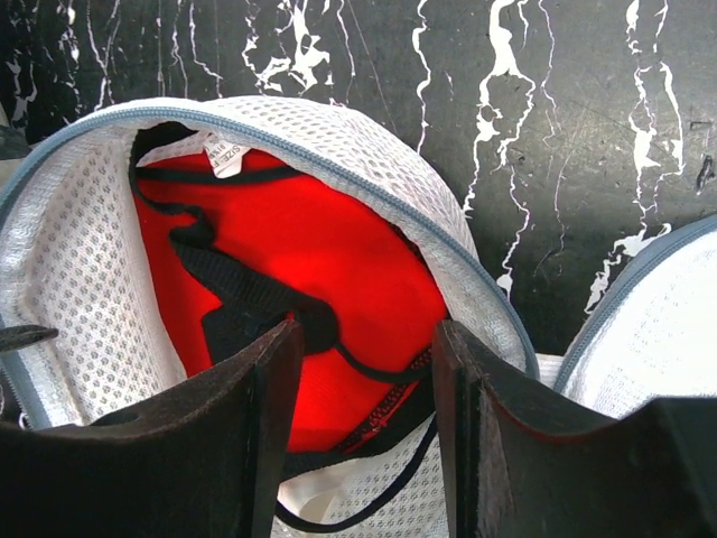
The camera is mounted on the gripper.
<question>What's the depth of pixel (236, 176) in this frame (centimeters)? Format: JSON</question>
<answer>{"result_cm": 17.7}</answer>
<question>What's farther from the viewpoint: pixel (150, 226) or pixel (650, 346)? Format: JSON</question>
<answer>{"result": "pixel (150, 226)"}</answer>
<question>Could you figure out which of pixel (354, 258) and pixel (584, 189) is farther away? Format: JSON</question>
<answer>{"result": "pixel (584, 189)"}</answer>
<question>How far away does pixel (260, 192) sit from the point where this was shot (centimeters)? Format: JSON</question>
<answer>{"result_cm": 17.6}</answer>
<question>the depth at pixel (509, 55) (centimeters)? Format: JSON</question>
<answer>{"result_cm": 20.6}</answer>
